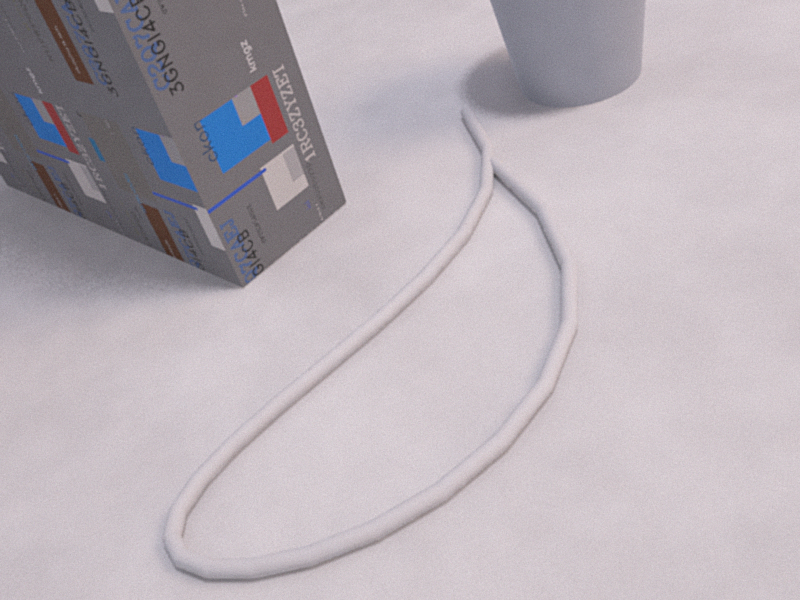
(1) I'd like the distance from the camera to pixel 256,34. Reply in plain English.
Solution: Seen from the camera, pixel 256,34 lies at a depth of 0.298 m.
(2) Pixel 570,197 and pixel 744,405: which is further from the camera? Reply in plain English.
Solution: From the camera's viewpoint, the farther of pixel 570,197 and pixel 744,405 is pixel 570,197.
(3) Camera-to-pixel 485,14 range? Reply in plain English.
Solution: The z-distance from the camera to pixel 485,14 is 0.455 m.
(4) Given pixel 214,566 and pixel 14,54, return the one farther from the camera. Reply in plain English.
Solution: Between pixel 214,566 and pixel 14,54, the more distant from the lens is pixel 14,54.
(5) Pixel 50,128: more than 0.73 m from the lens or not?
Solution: nope
